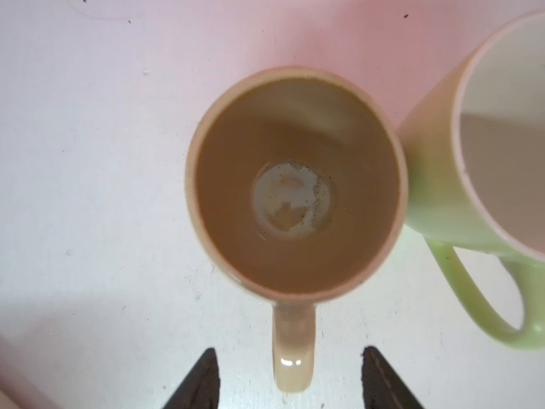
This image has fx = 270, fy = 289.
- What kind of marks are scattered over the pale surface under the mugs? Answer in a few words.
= Small dark specks
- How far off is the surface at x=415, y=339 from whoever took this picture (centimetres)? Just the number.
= 18.4
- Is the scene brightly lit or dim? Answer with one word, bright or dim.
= Bright
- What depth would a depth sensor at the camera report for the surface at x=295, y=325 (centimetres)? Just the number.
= 11.1
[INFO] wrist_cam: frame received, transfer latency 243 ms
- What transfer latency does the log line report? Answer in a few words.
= 243 ms
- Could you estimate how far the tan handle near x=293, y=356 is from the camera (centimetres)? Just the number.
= 11.2
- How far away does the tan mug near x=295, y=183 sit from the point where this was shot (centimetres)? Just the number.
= 18.6
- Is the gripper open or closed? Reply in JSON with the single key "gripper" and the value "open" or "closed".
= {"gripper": "open"}
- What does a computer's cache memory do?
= It keeps recently or often used data close to the processor so it can be reached faster.
